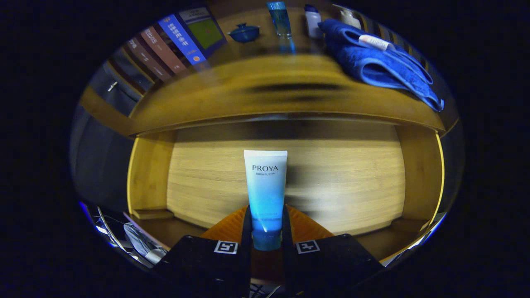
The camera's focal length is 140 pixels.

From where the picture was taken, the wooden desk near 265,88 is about 4.5 in away.
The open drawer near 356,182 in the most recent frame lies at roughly 6.2 in from the camera.
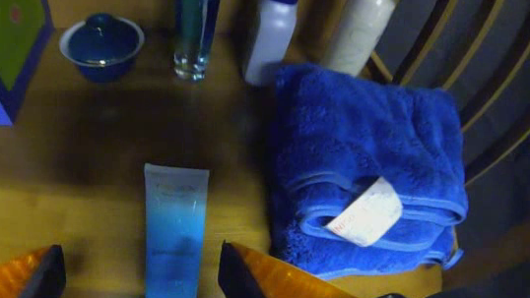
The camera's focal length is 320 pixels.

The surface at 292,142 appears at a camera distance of 8.0 in.
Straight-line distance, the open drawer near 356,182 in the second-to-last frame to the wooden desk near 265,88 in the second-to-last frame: 7.0 in.
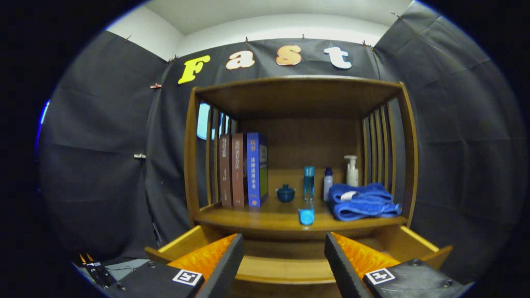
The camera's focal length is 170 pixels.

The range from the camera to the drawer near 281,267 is 11.3 in.
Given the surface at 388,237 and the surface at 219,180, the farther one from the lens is the surface at 219,180.
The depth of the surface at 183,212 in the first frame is 8.0 in.
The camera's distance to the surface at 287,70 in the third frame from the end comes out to 4.8 in.
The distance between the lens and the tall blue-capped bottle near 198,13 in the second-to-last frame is 9.0 in.
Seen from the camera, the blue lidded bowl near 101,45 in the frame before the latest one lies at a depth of 9.0 in.
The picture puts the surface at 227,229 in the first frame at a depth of 3.3 in.
